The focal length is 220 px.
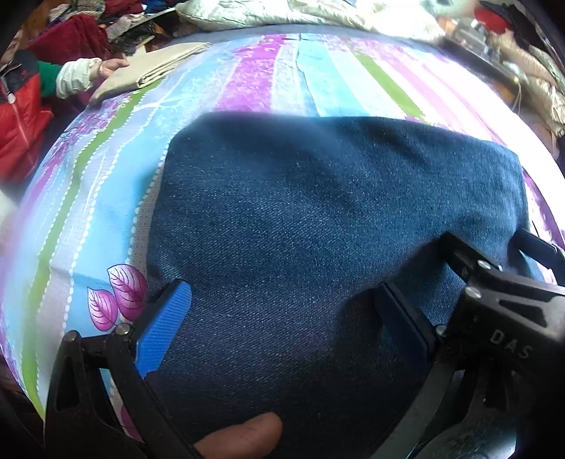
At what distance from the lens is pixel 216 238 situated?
4.36 inches

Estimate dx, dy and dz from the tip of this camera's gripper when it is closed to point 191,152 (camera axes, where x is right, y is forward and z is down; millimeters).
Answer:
(-62, 3, -85)

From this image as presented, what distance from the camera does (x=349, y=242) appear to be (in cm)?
10.6

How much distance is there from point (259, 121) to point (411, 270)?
0.427 ft

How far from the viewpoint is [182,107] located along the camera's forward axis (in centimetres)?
25.2

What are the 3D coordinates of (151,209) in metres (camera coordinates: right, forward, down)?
(-0.110, 0.158, -0.013)

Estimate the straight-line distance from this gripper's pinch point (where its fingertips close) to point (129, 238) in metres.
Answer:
0.13

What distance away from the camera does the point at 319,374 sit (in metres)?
0.08

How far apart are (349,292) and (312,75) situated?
13.12 inches

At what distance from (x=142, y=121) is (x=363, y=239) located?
12.95 inches

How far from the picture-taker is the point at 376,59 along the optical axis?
0.36m

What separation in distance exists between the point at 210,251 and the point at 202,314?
3.4 centimetres

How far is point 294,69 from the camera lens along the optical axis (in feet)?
1.00

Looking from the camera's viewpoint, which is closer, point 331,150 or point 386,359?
point 386,359

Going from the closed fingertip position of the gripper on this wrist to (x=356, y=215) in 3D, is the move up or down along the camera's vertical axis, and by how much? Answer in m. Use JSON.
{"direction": "up", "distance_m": 0.040}

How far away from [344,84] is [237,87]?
162mm

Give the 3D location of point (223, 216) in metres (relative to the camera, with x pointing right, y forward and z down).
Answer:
(-0.031, 0.114, -0.005)

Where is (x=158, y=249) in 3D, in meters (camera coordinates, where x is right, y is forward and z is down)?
(-0.074, 0.113, 0.014)

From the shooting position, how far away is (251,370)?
0.282 feet

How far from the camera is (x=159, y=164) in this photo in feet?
0.61

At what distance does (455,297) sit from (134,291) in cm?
20.8

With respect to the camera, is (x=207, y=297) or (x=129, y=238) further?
(x=129, y=238)

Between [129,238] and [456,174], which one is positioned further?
[129,238]

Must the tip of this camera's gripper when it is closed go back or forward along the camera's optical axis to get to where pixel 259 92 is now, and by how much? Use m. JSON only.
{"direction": "forward", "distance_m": 0.126}

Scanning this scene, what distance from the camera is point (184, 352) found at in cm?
9.0
